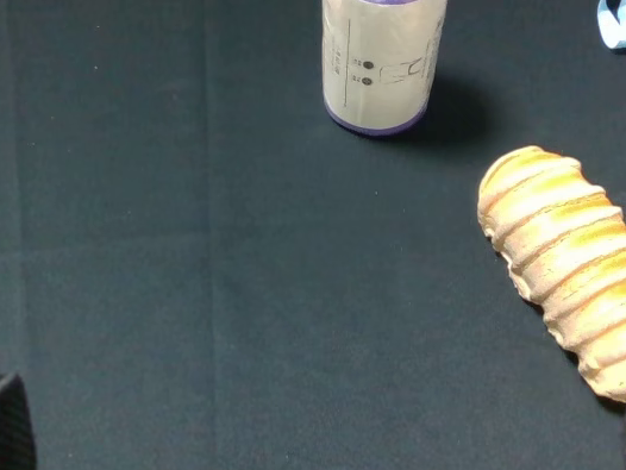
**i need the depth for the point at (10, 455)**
Somewhere near 9.5 centimeters.

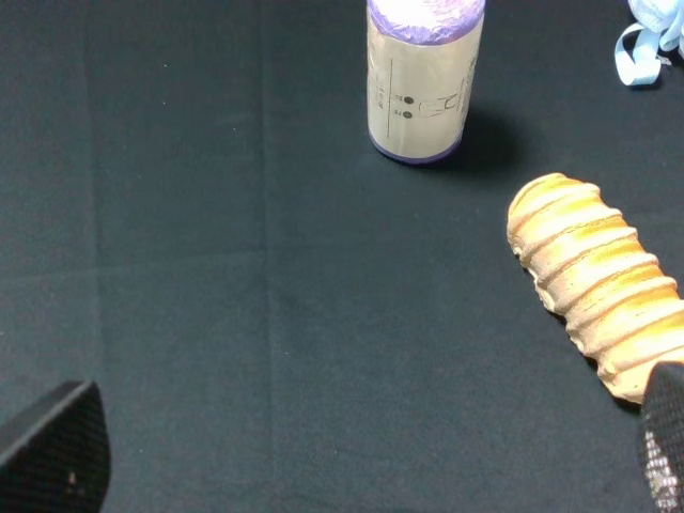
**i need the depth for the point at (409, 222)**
Somewhere near 41.2 centimeters.

